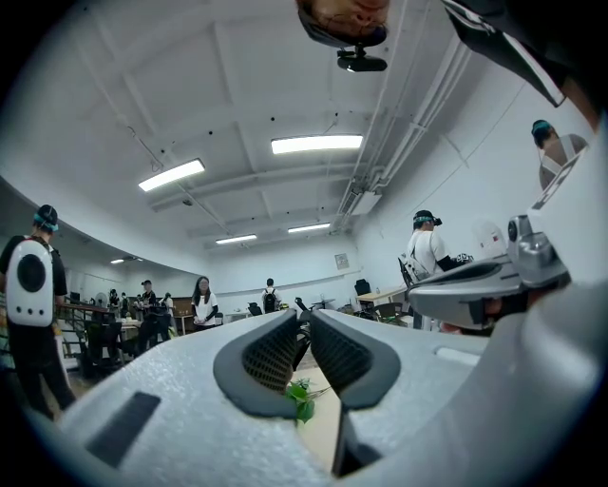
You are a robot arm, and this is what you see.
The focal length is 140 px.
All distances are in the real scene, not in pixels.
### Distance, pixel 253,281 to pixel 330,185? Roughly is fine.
Approx. 155 inches.

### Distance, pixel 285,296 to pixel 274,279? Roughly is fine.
Approx. 28 inches.

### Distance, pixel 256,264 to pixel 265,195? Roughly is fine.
Approx. 103 inches.

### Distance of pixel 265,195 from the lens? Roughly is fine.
Approx. 132 inches.

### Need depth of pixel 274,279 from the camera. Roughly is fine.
Approx. 189 inches.

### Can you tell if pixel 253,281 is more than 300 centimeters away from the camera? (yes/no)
Yes.

